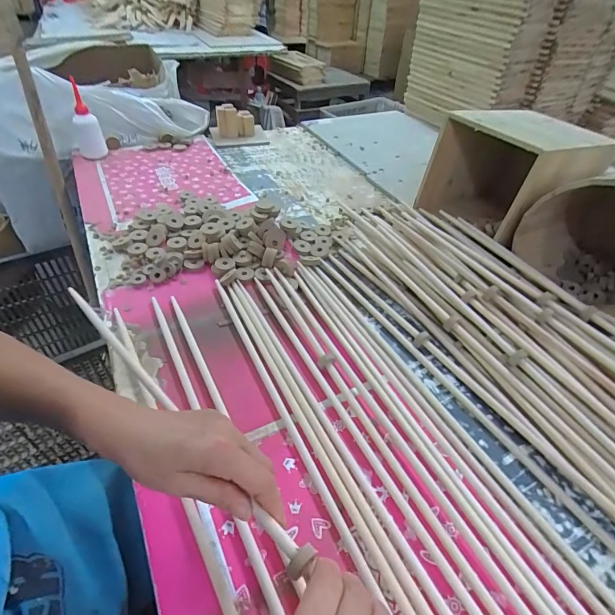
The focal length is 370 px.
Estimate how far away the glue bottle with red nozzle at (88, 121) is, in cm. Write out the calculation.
Opposite edges: (70, 76), (99, 159)
Physical size ~ 22.4 cm
Size in pixels = sqrt((99 - 70)**2 + (159 - 76)**2) = 88 px
Distance = focal length * physical size / size in pixels = 370 * 22.4 / 88 = 94.2 cm
